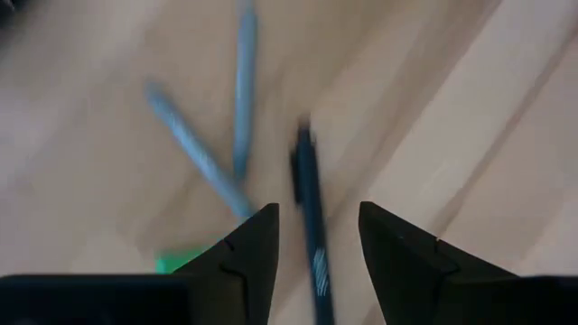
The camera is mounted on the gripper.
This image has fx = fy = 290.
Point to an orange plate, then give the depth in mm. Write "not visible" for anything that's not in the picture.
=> not visible
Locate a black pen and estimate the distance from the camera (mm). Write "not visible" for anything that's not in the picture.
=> column 311, row 229, 139 mm
